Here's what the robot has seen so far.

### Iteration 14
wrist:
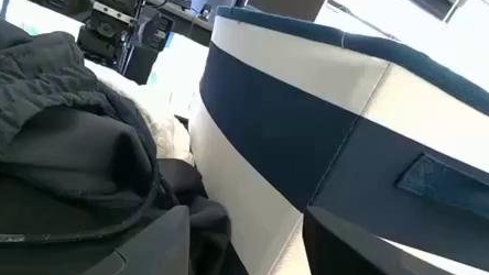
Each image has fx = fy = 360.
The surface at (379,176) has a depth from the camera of 20 centimetres.
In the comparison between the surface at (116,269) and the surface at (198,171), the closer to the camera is the surface at (116,269).
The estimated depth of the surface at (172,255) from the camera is 8 centimetres.

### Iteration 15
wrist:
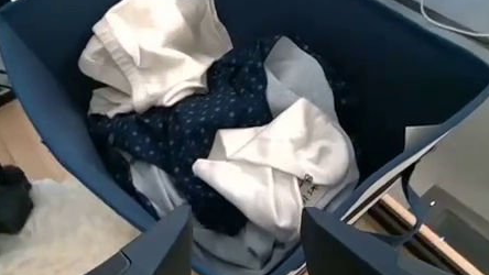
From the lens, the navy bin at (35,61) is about 37 centimetres away.
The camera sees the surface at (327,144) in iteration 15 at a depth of 32 centimetres.
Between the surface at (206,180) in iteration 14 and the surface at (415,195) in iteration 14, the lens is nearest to the surface at (415,195) in iteration 14.
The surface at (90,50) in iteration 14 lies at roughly 65 centimetres from the camera.
